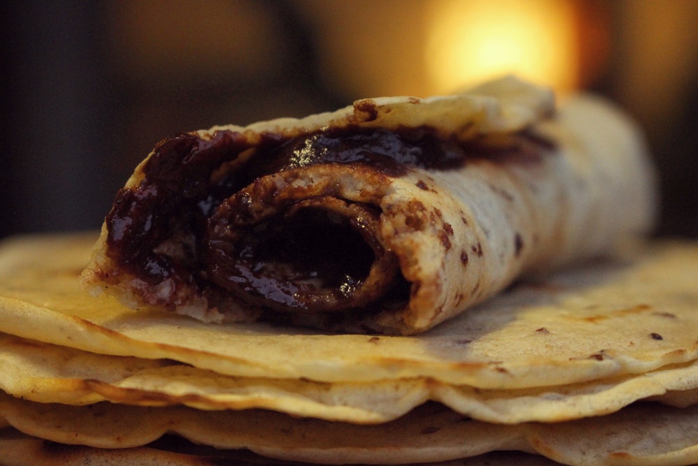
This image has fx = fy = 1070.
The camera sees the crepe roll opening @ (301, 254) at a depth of 0.16 m.
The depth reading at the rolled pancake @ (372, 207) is 0.16 m.
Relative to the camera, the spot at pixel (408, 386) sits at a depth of 0.15 m.
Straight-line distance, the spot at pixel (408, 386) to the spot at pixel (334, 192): 0.03 m.
